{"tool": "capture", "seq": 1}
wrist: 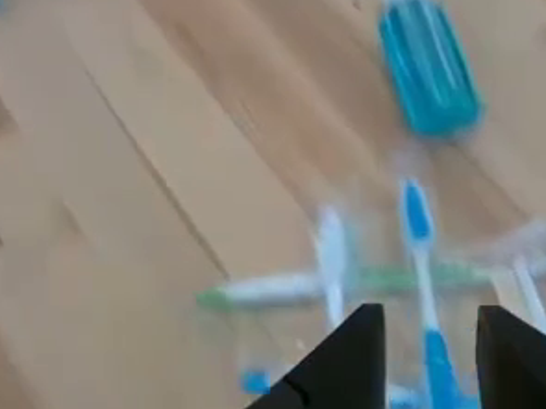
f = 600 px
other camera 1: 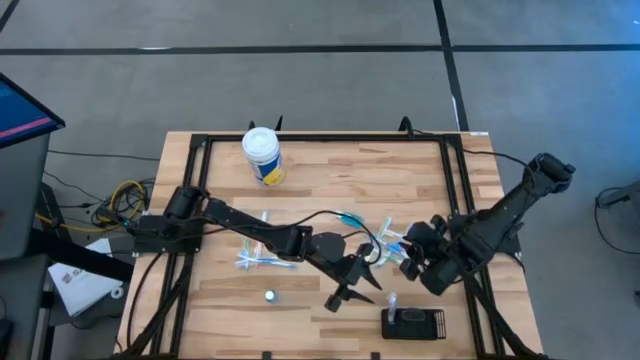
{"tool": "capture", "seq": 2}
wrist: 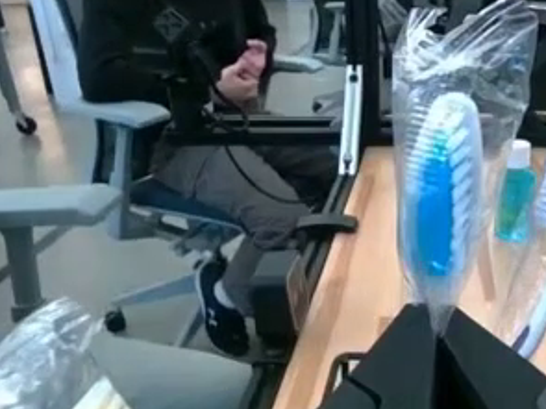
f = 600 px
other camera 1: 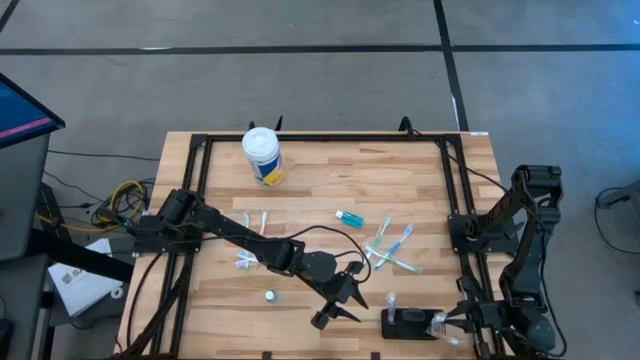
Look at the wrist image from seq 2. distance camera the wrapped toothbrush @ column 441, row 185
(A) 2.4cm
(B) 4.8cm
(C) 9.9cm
C
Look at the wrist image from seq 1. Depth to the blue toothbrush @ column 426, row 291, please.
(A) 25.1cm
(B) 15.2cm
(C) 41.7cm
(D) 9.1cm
A
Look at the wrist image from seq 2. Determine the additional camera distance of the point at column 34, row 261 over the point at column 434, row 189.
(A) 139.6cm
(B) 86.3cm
B
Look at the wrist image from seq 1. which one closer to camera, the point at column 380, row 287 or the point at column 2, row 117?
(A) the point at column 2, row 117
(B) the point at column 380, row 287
B
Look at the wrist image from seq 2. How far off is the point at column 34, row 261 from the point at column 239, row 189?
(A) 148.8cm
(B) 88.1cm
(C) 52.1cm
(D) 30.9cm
C
